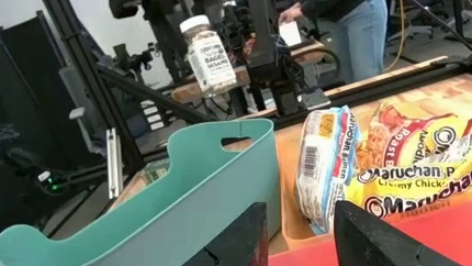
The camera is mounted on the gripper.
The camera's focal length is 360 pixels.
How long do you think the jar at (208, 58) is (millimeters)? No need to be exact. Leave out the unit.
111
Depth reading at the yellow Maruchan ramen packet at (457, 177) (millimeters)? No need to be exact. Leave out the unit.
262
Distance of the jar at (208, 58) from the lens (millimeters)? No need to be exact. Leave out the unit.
504
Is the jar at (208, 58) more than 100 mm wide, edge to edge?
No
